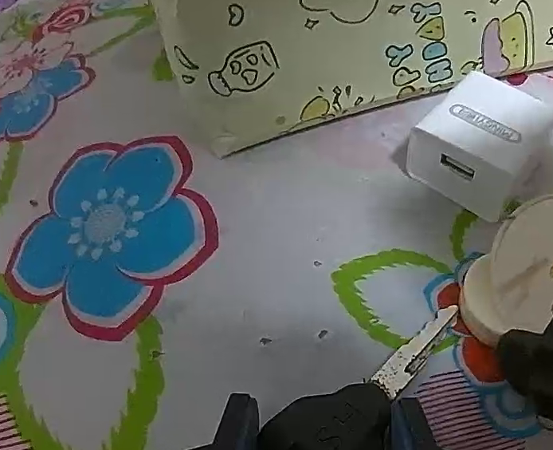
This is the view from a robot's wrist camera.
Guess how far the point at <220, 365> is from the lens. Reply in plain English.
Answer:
Relative to the camera, the point at <220, 365> sits at a depth of 0.138m.
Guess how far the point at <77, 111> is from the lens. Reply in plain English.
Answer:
Relative to the camera, the point at <77, 111> sits at a depth of 0.230m.
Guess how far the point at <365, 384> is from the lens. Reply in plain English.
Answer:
Relative to the camera, the point at <365, 384> sits at a depth of 0.121m.
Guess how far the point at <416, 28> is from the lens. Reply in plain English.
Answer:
Relative to the camera, the point at <416, 28> sits at a depth of 0.167m.
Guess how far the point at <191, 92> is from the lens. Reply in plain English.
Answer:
Relative to the camera, the point at <191, 92> sits at a depth of 0.163m.
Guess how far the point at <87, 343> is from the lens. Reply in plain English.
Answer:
Relative to the camera, the point at <87, 343> sits at a depth of 0.148m.
